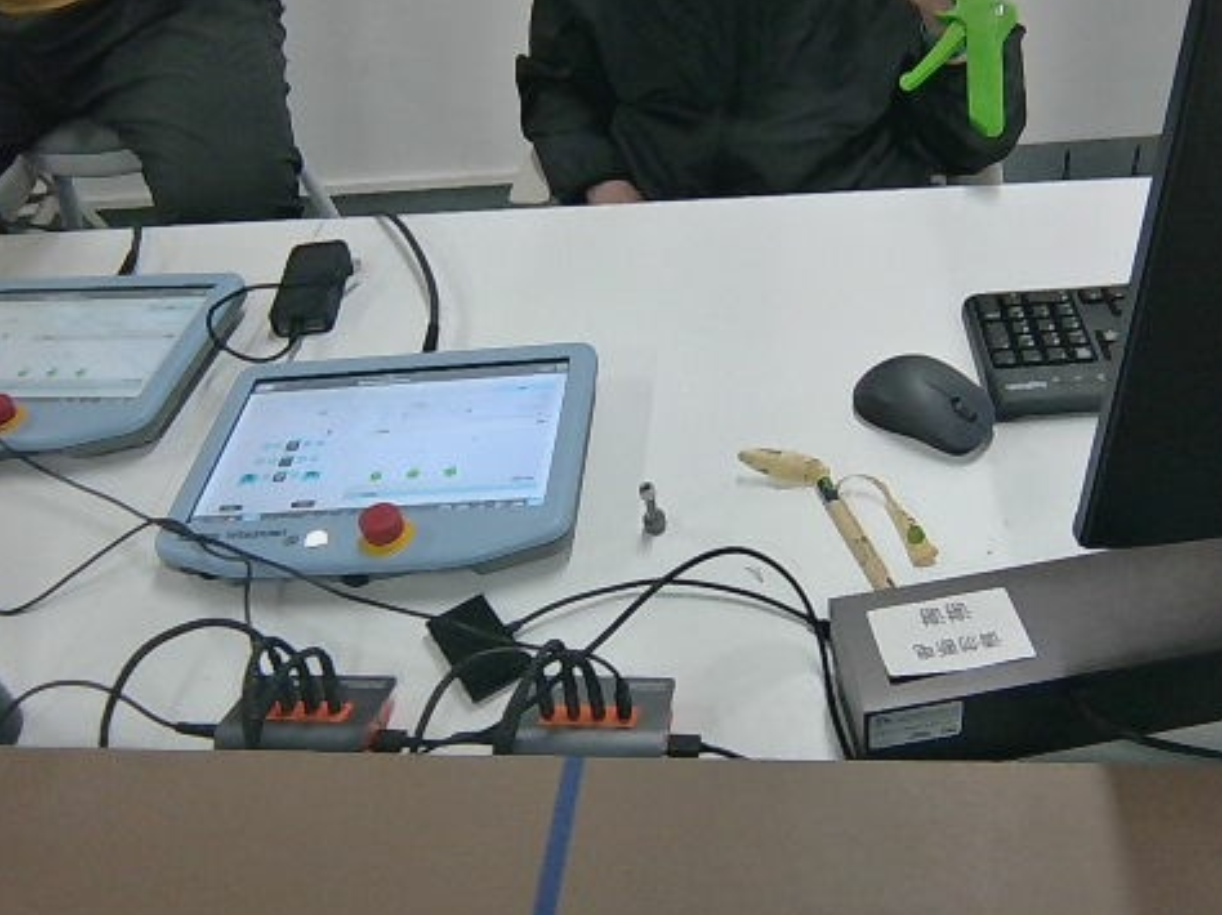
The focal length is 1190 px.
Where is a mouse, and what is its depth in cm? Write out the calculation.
Pixel: (916, 398)
Endpoints: (862, 376), (992, 425)
Size in pixels = sqrt((992 - 862)^2 + (425 - 376)^2) = 139 px
True size ≈ 10.0 cm
Distance from the camera = focal length * true size / size in pixels = 1190 * 10.0 / 139 = 85.6 cm
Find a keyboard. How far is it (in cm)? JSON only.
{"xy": [1047, 341], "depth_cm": 90.4}
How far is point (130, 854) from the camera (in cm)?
56.0
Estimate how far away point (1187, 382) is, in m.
0.515
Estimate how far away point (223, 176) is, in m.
1.286
